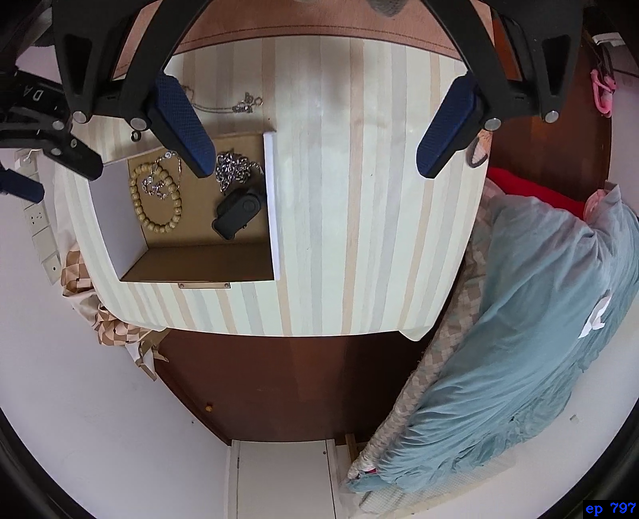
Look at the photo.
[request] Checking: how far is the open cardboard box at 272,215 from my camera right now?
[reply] 17.8cm
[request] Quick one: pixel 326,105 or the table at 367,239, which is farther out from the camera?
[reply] The table at 367,239
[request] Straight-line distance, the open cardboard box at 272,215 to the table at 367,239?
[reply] 13.3cm
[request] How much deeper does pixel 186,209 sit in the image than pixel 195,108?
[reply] 4.8cm
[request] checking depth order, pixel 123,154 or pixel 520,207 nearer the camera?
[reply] Pixel 123,154
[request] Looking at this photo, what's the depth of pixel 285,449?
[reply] 163.9cm
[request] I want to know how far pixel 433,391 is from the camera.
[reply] 42.2cm
